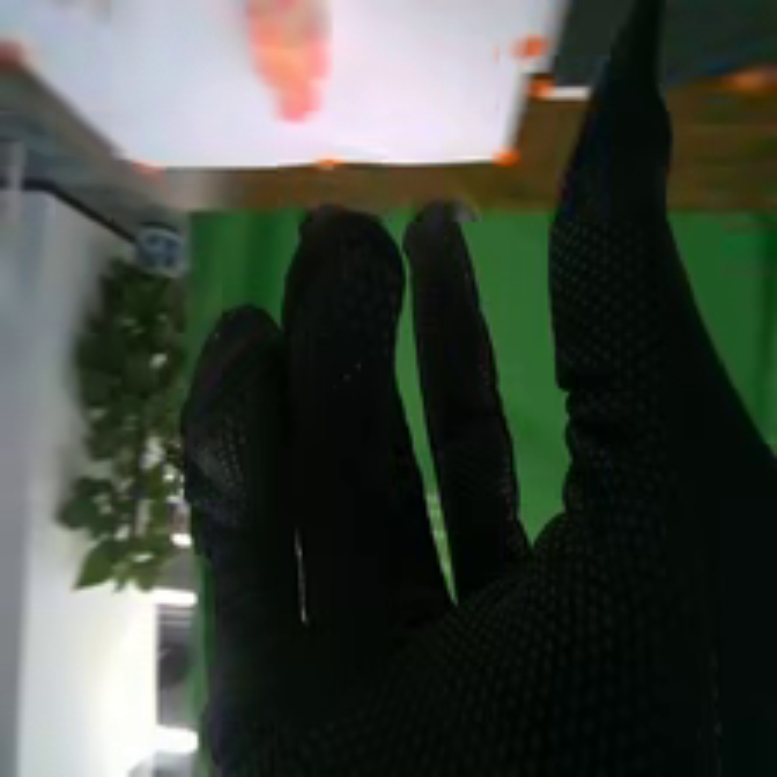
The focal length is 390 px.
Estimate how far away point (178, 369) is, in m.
2.701
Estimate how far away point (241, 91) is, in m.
0.245
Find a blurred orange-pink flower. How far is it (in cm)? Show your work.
Position in the image: (289, 57)
Endpoints: (254, 60), (327, 60)
Span in pixels = 327 - 254 = 73 px
Physical span ≈ 3.8 cm
Distance = focal length * physical span / span in pixels = 390 * 3.8 / 73 = 20.3 cm
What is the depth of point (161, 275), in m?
2.685
